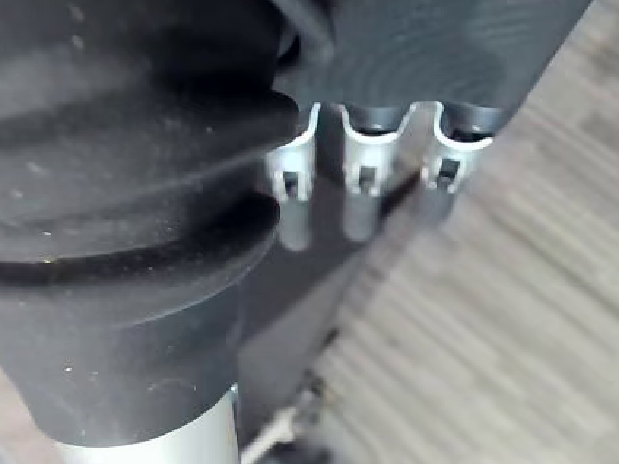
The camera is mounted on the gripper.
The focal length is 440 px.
Input: Estimate the distance from the camera to pixel 464,409. Answer in a sentence.
Output: Along the camera's viewing axis, pixel 464,409 is 110.5 centimetres out.
Input: Can you see whether pixel 561,16 or pixel 602,165 is farther from the camera? Answer in a sentence.
Output: Measured from the camera, the farther of pixel 561,16 and pixel 602,165 is pixel 602,165.
Input: Distance from camera: which is greater, pixel 545,44 or pixel 431,191? Answer in a sentence.
Output: In terms of distance to the camera, between pixel 545,44 and pixel 431,191 the larger belongs to pixel 431,191.
Input: Note to self: check how much farther pixel 497,365 is from the camera than pixel 191,425. Answer in a sentence.
Output: Taking pixel 191,425 as the reference, pixel 497,365 is farther away by 88.2 centimetres.
Input: How far are pixel 191,425 and pixel 431,191 from each other? Answer in a sentence.
Output: The distance of pixel 191,425 from pixel 431,191 is about 11.7 centimetres.
Input: Between pixel 561,16 and pixel 497,365, how far is it? Answer in a sentence.
Output: Between pixel 497,365 and pixel 561,16, the distance is 101.2 centimetres.
